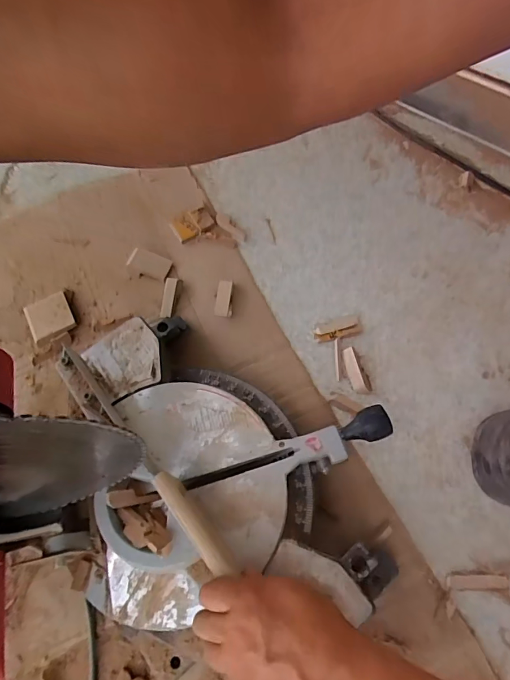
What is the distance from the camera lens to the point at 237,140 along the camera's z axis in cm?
24.0

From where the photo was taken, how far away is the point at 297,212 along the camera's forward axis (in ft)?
2.39

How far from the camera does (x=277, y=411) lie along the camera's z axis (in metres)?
0.53

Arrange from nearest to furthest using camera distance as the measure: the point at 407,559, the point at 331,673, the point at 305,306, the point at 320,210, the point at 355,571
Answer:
the point at 331,673 < the point at 355,571 < the point at 407,559 < the point at 305,306 < the point at 320,210

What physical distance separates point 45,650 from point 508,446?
0.57 metres

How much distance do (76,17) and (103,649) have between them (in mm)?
579

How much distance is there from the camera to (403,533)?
19.88 inches

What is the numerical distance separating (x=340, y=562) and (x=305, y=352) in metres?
0.29

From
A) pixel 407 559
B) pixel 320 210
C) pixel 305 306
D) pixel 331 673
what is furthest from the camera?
pixel 320 210

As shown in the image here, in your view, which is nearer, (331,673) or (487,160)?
(331,673)

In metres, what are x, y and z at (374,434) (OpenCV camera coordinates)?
(0.136, 0.107, 0.480)

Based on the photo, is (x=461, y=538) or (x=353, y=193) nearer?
(x=461, y=538)

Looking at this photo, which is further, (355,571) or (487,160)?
(487,160)

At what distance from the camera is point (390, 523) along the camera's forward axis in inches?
20.10

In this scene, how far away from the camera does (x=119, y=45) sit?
17.7cm

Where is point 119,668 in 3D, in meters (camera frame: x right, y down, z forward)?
(-0.150, 0.364, 0.464)

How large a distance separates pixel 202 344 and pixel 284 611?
0.38m

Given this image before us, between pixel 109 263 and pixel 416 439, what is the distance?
54.7cm

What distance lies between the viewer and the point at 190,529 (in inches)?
15.44

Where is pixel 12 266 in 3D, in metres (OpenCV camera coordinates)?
(-0.400, -0.122, 0.693)

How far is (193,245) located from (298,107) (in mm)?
504

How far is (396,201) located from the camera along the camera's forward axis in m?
0.74

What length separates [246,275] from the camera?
685 millimetres
